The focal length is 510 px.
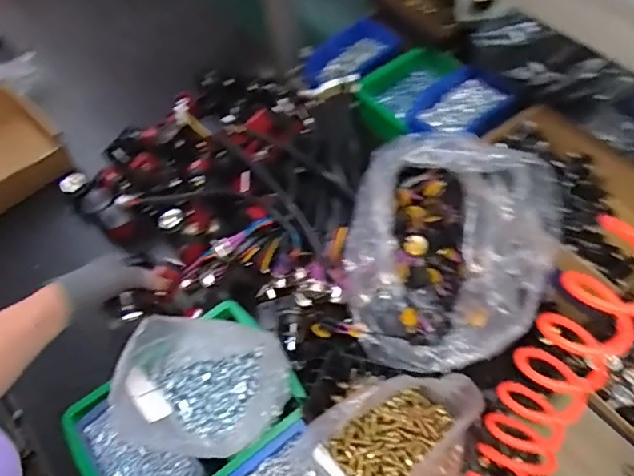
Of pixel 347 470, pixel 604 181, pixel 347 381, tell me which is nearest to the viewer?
pixel 347 470

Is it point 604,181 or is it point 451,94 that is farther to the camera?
point 451,94

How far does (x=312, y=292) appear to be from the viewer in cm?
64.5

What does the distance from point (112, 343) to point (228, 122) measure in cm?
36.5

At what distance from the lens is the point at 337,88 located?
2.797 feet

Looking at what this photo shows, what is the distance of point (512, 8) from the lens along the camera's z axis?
864 mm

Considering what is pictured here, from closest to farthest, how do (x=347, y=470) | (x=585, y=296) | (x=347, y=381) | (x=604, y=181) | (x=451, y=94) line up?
(x=585, y=296)
(x=347, y=470)
(x=347, y=381)
(x=604, y=181)
(x=451, y=94)

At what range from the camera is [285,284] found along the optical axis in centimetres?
71.2

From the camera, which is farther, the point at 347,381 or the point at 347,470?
the point at 347,381

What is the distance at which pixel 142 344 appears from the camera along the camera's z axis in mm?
558

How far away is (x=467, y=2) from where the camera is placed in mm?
867

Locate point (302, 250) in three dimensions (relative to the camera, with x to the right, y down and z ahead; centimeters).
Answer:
(-2.0, 1.8, 72.4)

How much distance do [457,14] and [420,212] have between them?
430 mm

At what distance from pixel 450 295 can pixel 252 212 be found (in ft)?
0.923

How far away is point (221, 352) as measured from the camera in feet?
2.017

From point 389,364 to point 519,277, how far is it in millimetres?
181

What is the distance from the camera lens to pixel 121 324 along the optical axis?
0.649 m

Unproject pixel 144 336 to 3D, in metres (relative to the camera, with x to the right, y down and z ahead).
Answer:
(-0.187, 0.107, 0.553)

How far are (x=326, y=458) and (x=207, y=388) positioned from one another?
6.55 inches

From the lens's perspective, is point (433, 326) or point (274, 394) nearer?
point (274, 394)

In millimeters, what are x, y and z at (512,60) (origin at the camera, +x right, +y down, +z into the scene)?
(312, -282, 814)

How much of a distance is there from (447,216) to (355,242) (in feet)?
0.407

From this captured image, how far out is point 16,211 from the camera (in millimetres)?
847
